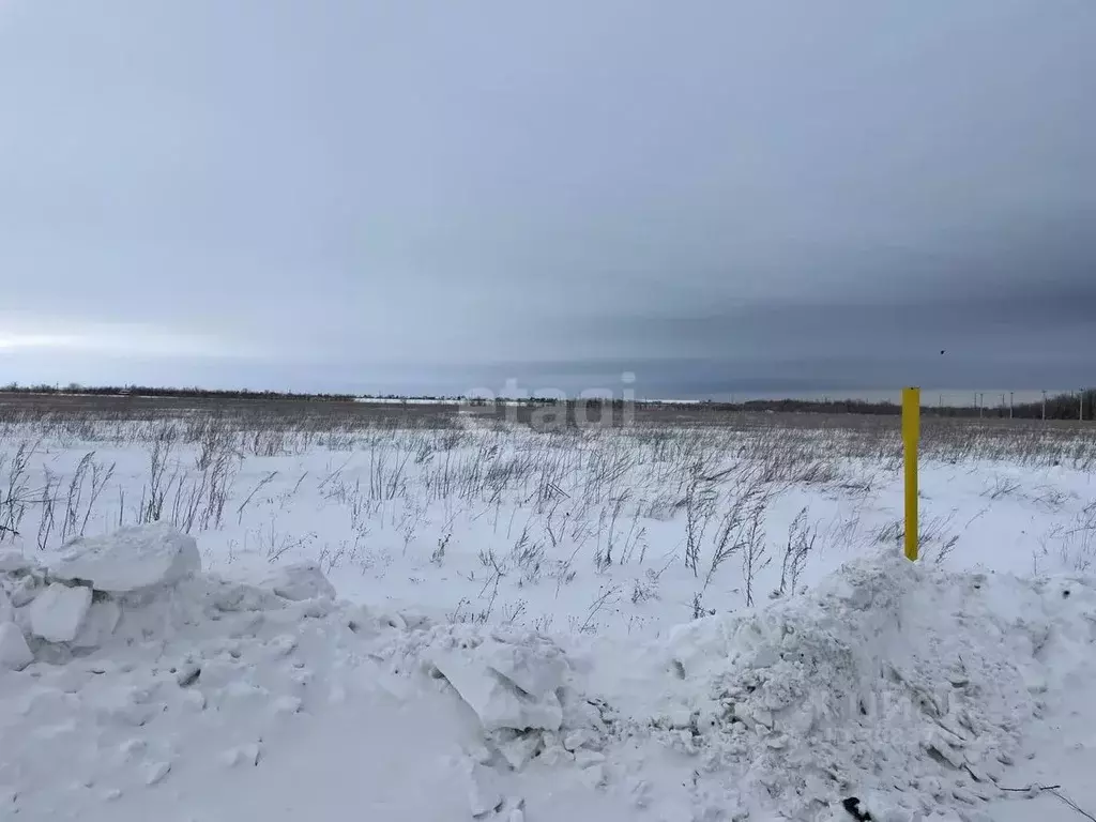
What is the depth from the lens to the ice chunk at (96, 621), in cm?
282.4
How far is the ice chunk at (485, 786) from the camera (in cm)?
246.3
